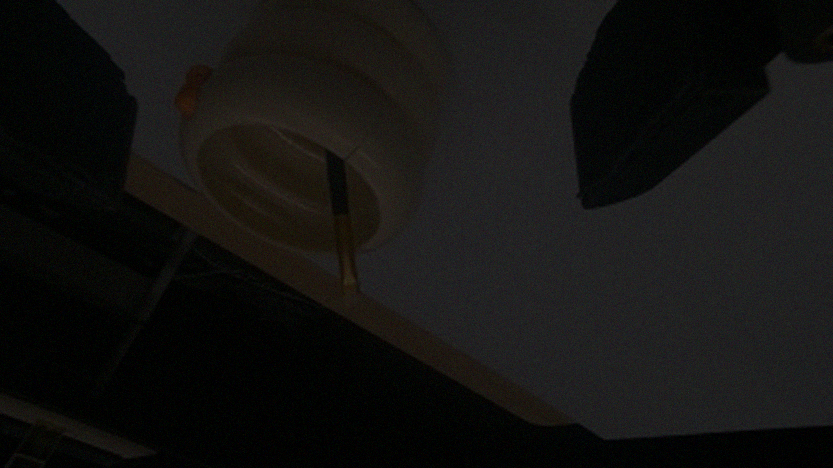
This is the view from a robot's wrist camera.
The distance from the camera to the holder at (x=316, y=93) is 7 inches.
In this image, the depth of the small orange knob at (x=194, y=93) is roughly 7 inches.
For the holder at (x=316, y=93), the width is 4 inches.
